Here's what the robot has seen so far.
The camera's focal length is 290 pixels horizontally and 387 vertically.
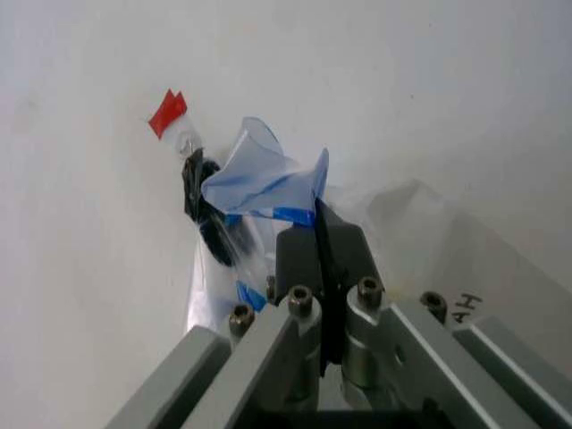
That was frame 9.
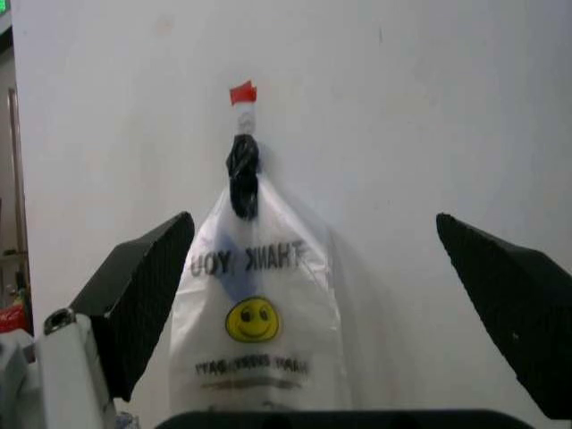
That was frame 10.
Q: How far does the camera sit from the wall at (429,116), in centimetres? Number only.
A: 43.8
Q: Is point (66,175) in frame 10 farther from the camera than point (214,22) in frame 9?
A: yes
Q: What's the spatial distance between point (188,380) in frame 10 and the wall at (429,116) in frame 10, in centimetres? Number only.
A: 51.7
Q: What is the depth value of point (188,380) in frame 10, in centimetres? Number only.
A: 51.3
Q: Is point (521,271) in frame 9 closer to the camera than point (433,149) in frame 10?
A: yes
